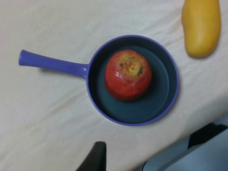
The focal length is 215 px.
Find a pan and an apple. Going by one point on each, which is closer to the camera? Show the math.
Pan: at (162, 103), depth ≈ 35.2 cm
Apple: at (128, 75), depth ≈ 29.5 cm
Depths: 29.5 < 35.2
Answer: apple
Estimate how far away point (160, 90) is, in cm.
35.6
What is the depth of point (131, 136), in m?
0.349
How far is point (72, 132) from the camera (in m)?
0.345
